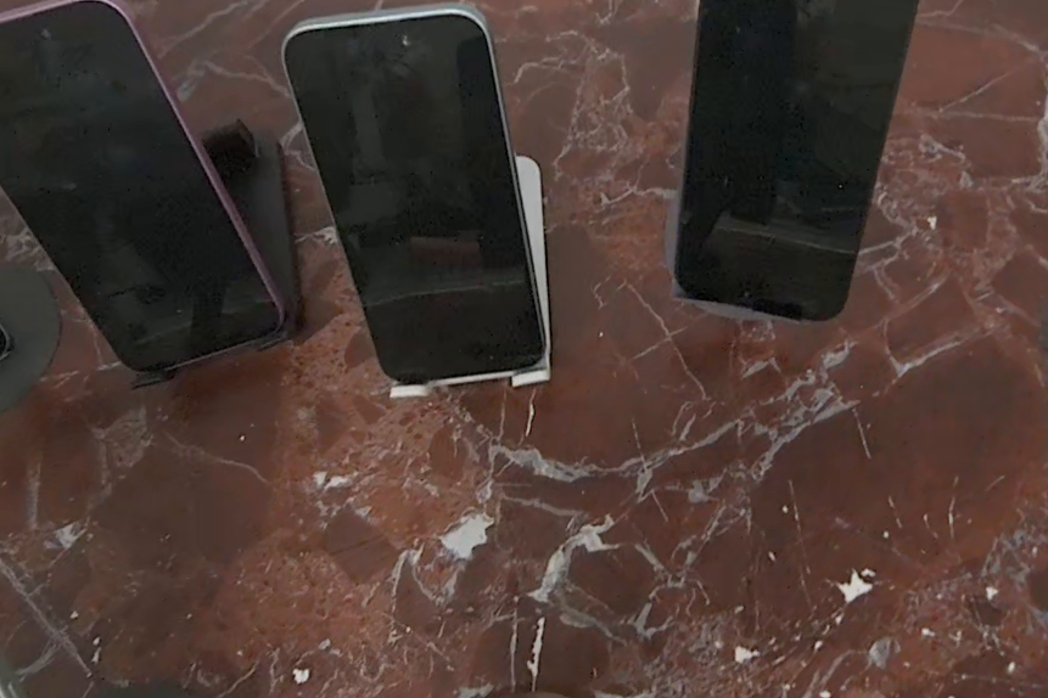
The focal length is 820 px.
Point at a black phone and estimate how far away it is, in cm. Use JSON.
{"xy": [396, 78], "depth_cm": 28.3}
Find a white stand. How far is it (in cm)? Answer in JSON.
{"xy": [542, 367], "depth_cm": 35.4}
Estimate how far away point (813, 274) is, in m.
0.330
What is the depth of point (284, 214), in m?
0.414
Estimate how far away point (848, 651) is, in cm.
31.3
